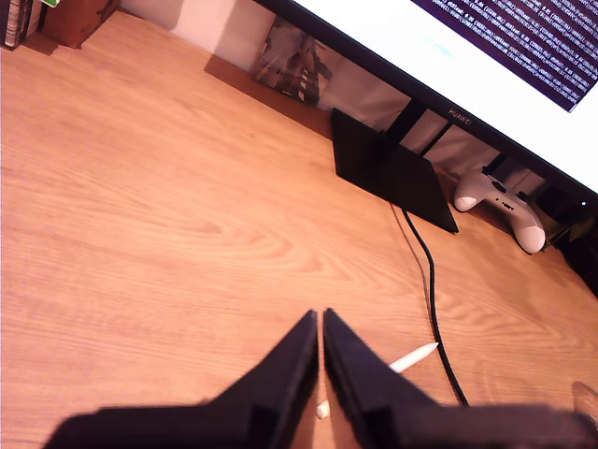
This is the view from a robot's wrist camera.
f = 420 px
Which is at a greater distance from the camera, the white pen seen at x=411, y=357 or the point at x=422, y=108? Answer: The point at x=422, y=108.
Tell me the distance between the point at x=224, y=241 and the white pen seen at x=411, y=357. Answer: 16.8cm.
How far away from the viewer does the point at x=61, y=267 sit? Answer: 23.1cm.
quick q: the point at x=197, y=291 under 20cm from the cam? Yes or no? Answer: No.
